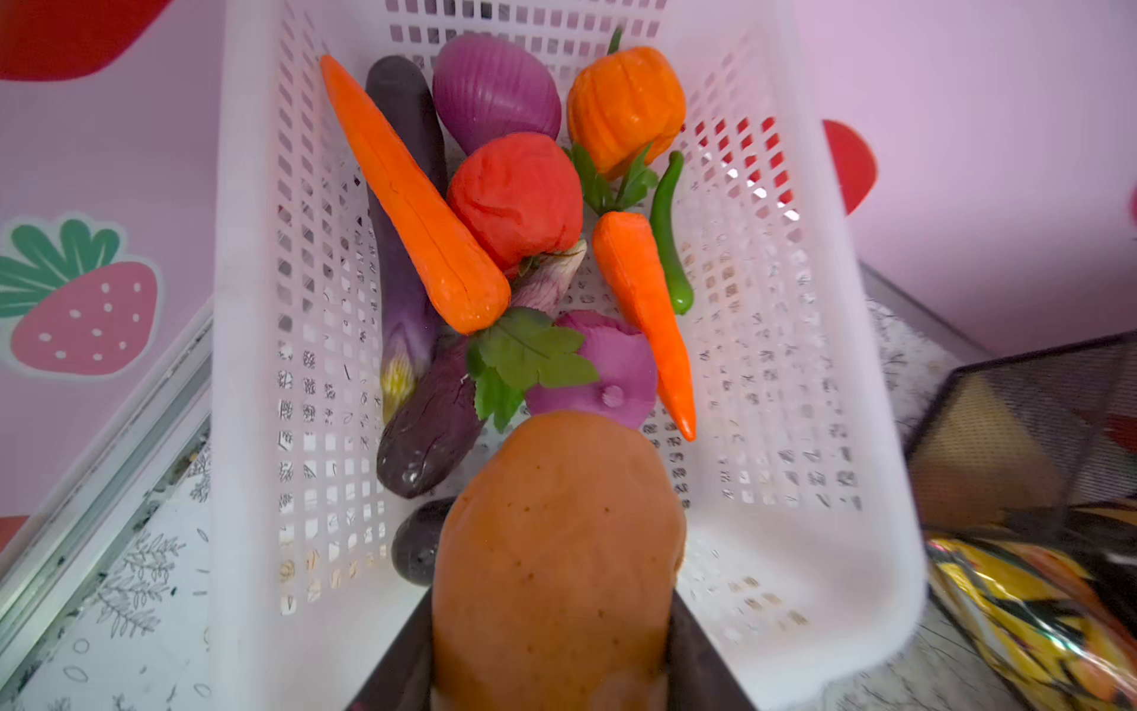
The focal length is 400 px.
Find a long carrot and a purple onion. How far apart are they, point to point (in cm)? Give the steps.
Long carrot: pixel (463, 279), depth: about 18.6 cm
Purple onion: pixel (495, 87), depth: about 20.7 cm
Gap across the image: about 9.9 cm
Depth gap = 20.7 - 18.6 = 2.1 cm
Distance = sqrt(gap across the image^2 + depth gap^2) = sqrt(9.9^2 + 2.1^2) = 10.1 cm
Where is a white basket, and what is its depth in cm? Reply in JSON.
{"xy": [803, 569], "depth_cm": 19.1}
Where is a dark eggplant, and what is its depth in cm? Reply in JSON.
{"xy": [420, 531], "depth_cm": 19.2}
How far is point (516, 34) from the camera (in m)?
0.238
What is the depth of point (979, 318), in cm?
34.3
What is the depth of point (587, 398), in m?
0.196
